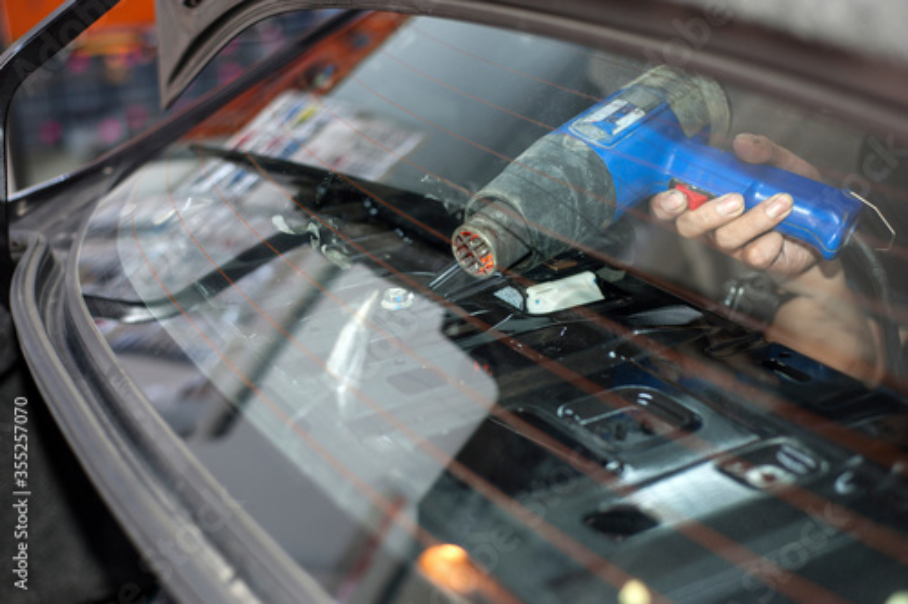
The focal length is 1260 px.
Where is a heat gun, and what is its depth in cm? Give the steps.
Location: (631, 175)
Edges: (467, 204), (856, 196)
Span in the image = √((856 − 467)² + (204 − 196)²) = 389 px
Actual span ≈ 22.7 cm
Depth = focal length × actual span / span in the image = 1260 × 22.7 / 389 = 73.5 cm
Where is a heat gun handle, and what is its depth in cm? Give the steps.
Location: (761, 184)
Edges: (672, 156), (854, 227)
Span in the image = √((854 − 672)² + (227 − 156)²) = 195 px
Actual span ≈ 11.6 cm
Depth = focal length × actual span / span in the image = 1260 × 11.6 / 195 = 75.0 cm
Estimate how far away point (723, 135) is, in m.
0.762
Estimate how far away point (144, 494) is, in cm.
65.3
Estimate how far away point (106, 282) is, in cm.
80.7
